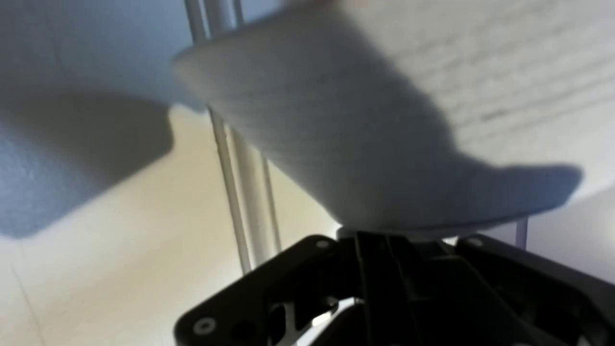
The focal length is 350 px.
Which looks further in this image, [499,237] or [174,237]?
[499,237]

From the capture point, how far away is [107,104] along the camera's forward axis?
115 millimetres

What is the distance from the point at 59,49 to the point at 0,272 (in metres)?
0.066

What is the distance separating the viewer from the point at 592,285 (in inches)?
3.83

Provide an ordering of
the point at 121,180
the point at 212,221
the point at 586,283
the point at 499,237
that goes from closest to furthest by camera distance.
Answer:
the point at 586,283, the point at 121,180, the point at 212,221, the point at 499,237

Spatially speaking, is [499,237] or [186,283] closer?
[186,283]

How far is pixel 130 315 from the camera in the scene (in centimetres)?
12.9

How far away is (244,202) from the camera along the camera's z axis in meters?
0.157

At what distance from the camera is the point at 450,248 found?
0.122 metres

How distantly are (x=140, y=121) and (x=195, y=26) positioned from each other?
4.1 cm

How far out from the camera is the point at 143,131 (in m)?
0.125

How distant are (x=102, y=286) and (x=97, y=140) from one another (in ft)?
0.164

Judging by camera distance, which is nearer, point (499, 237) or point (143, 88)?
point (143, 88)

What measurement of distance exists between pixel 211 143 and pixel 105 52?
0.158 feet

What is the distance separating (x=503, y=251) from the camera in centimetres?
11.4

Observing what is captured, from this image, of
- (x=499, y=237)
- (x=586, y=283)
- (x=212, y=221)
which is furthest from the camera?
(x=499, y=237)

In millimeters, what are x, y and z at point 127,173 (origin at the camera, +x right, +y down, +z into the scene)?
(-63, 0, 123)

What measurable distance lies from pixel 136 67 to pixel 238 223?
0.075 meters

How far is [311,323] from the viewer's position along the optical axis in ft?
0.377

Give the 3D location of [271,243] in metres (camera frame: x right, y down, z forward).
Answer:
(-0.018, 0.033, 0.169)

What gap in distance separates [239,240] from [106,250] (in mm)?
55

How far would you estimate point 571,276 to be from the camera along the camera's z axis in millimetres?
102

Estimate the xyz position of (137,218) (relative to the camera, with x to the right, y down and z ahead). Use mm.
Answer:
(-62, 16, 127)
